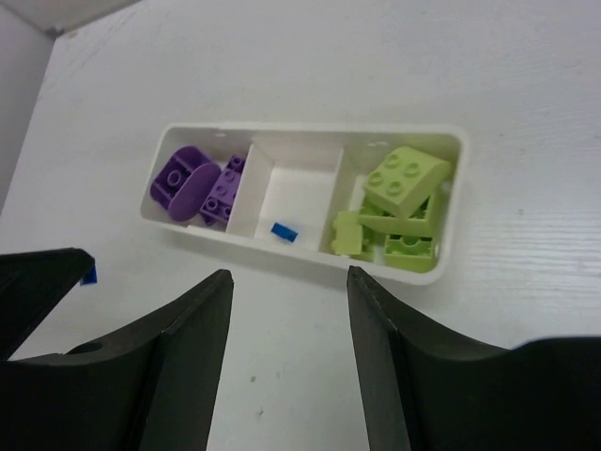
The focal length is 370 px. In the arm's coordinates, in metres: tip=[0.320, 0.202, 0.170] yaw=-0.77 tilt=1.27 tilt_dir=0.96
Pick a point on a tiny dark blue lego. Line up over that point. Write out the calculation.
Tiny dark blue lego: pixel (286, 234)
Going straight down, the gripper lands at: (391, 316)
Offset right in the image ≈ -0.075 m
Offset up in the image ≈ 0.070 m
Image right, in the arm's axes = (cos(yaw), sin(yaw)) = (cos(-0.77), sin(-0.77)) = (0.718, -0.696)
Image up, in the arm's axes = (-sin(yaw), cos(yaw)) = (0.696, 0.718)
Move = offset right · image right + offset up · image up = -0.075 · (0.718, -0.696) + 0.070 · (0.696, 0.718) = (-0.005, 0.102) m
New position = tip + move = (0.320, 0.202) + (-0.005, 0.102) = (0.315, 0.304) m
Distance to move = √((-0.005)² + 0.102²) = 0.102 m
Lined up before moving (within 0.02 m)? 0.102 ≥ 0.02, so no
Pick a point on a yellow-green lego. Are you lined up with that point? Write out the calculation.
Yellow-green lego: pixel (409, 174)
Going straight down, the gripper lands at: (391, 316)
Offset right in the image ≈ 0.039 m
Offset up in the image ≈ 0.072 m
Image right, in the arm's axes = (cos(yaw), sin(yaw)) = (cos(-0.77), sin(-0.77)) = (0.718, -0.696)
Image up, in the arm's axes = (-sin(yaw), cos(yaw)) = (0.696, 0.718)
Move = offset right · image right + offset up · image up = 0.039 · (0.718, -0.696) + 0.072 · (0.696, 0.718) = (0.078, 0.025) m
New position = tip + move = (0.320, 0.202) + (0.078, 0.025) = (0.398, 0.227) m
Distance to move = √(0.078² + 0.025²) = 0.082 m
Lined up (within 0.02 m)? 0.082 ≥ 0.02, so no
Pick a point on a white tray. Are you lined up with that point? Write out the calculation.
White tray: pixel (305, 173)
Going straight down, the gripper lands at: (391, 316)
Offset right in the image ≈ -0.062 m
Offset up in the image ≈ 0.128 m
Image right, in the arm's axes = (cos(yaw), sin(yaw)) = (cos(-0.77), sin(-0.77)) = (0.718, -0.696)
Image up, in the arm's axes = (-sin(yaw), cos(yaw)) = (0.696, 0.718)
Move = offset right · image right + offset up · image up = -0.062 · (0.718, -0.696) + 0.128 · (0.696, 0.718) = (0.045, 0.135) m
New position = tip + move = (0.320, 0.202) + (0.045, 0.135) = (0.365, 0.337) m
Distance to move = √(0.045² + 0.135²) = 0.142 m
Lined up (within 0.02 m)? 0.142 ≥ 0.02, so no
